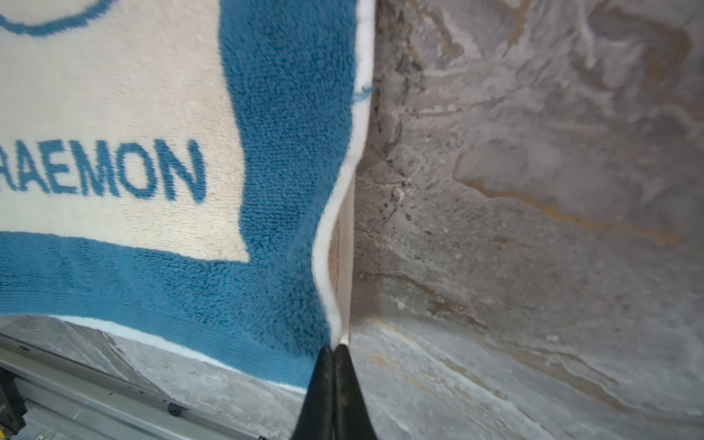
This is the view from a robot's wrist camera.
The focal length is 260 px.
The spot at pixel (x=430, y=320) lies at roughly 11 centimetres from the camera.
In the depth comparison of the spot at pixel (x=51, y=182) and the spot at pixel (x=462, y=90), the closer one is the spot at pixel (x=462, y=90).
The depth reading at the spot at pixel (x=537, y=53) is 8 centimetres.
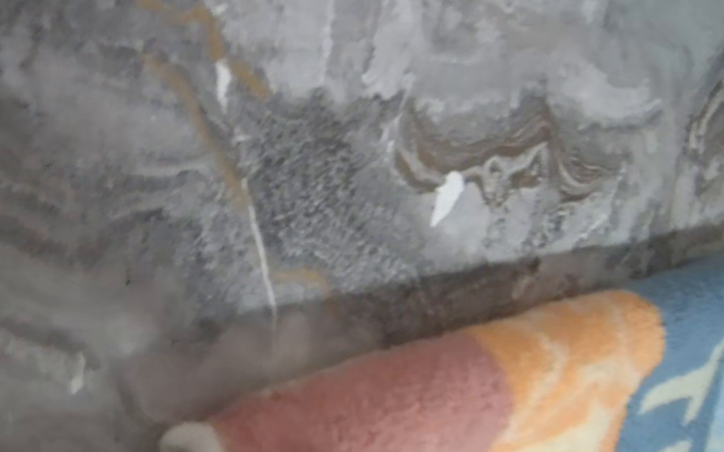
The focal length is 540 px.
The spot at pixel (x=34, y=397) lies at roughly 8 centimetres from the camera.
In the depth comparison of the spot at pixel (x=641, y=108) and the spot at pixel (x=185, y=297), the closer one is the spot at pixel (x=185, y=297).
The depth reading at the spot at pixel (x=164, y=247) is 9 centimetres.
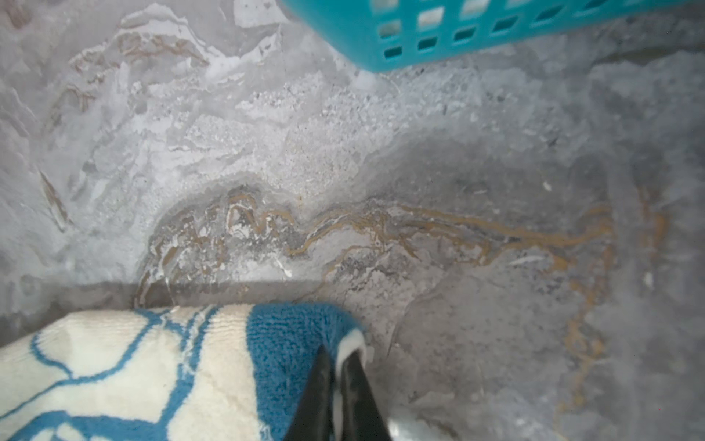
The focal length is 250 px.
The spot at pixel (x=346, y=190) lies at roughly 11 centimetres from the camera.
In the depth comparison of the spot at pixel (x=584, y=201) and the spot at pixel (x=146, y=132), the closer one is the spot at pixel (x=584, y=201).
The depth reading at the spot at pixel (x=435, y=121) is 10 centimetres.
